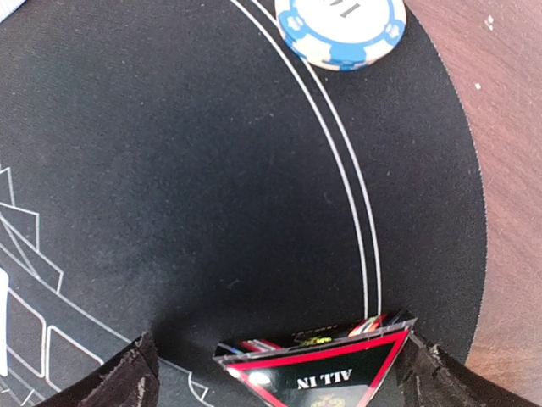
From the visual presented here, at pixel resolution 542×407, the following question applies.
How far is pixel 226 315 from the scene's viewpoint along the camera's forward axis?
0.092 meters

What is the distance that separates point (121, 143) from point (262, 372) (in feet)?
0.298

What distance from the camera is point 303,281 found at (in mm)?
91

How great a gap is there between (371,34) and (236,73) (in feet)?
0.142

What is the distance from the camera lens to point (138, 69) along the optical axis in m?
0.085

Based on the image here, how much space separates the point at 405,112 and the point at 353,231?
0.141 feet

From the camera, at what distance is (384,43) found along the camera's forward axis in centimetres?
7.0

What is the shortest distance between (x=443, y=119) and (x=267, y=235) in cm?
7.2

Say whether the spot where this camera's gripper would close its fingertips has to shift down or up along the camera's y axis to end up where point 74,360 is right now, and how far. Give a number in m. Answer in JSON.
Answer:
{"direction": "down", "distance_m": 0.019}

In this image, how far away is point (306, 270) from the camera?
9.0 cm

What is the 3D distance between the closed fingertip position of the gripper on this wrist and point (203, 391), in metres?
0.037

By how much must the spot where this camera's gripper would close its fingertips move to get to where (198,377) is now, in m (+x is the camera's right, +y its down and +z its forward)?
(-0.032, 0.014, 0.003)

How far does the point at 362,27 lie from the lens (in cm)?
7.0

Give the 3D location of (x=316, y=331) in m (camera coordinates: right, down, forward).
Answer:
(0.014, 0.044, 0.091)

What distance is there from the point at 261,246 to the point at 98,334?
80 mm

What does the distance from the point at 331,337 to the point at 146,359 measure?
2.51 inches

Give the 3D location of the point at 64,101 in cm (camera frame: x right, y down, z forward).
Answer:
(-8.2, -3.9, 8.6)

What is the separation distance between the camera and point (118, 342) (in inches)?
3.72

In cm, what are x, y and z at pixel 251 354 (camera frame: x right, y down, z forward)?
(-0.8, 5.0, 8.4)

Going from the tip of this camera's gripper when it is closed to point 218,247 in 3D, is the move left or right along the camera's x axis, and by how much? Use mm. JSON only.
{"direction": "left", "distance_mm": 20}

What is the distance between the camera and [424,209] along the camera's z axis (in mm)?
88

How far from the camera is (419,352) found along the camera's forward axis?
77mm
